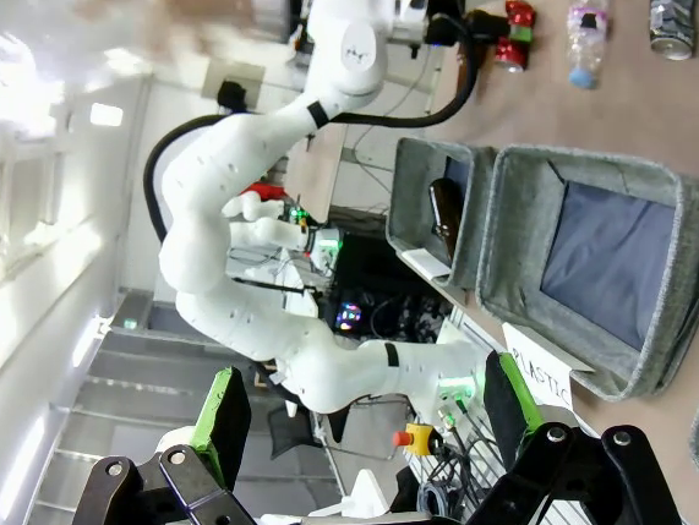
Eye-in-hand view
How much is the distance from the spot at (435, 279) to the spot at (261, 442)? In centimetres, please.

Approximately 375.1 centimetres.

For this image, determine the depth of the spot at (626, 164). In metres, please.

Roughly 0.359 metres.

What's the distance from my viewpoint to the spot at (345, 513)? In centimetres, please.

Somewhere near 112.5 centimetres.

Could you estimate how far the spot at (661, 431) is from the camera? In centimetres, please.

It's roughly 36.1 centimetres from the lens.

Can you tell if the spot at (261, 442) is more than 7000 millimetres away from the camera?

no

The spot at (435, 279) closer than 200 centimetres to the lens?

yes

